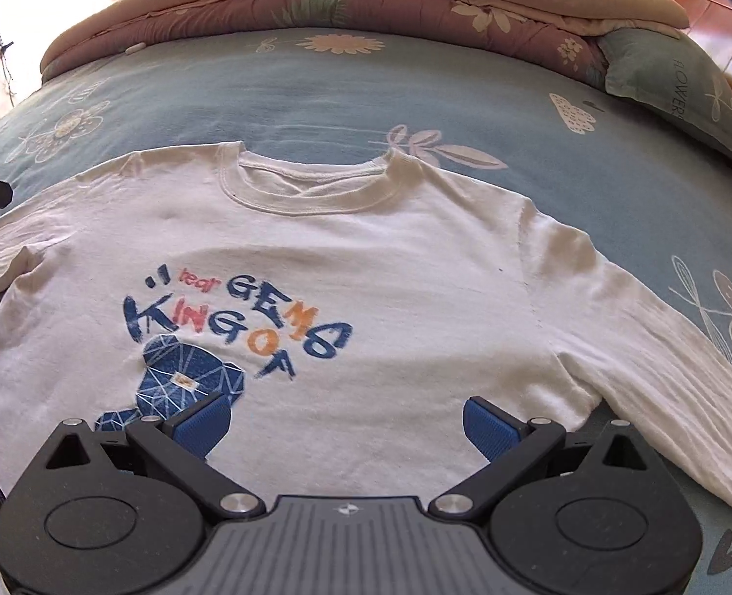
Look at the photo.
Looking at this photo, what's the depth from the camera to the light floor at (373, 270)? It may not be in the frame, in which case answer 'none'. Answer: none
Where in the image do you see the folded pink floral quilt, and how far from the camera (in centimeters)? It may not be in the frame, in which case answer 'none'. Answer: (360, 12), 57.1 cm
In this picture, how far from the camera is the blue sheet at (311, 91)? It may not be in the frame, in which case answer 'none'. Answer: Maybe 38.7 cm.
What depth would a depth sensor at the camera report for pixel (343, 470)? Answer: Close to 15.3 cm.
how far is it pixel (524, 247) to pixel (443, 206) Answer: It comes to 6.7 cm.
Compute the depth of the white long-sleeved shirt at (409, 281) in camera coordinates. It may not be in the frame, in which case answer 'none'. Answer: 21.5 cm from the camera.
